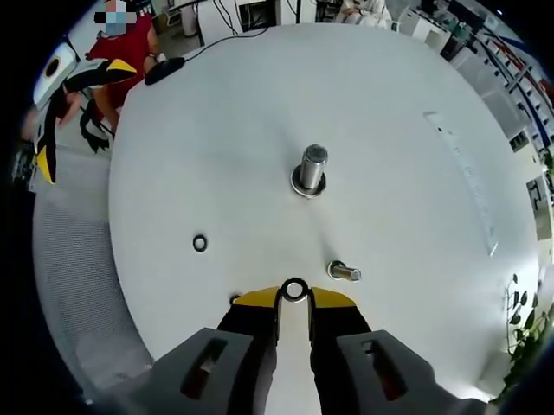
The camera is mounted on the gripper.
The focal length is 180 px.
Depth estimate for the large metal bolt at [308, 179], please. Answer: 161 millimeters
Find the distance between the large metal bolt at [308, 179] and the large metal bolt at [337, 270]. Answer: 86 millimeters
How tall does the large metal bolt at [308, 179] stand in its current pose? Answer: 69 millimeters
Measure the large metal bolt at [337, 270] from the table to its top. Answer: 62 millimeters
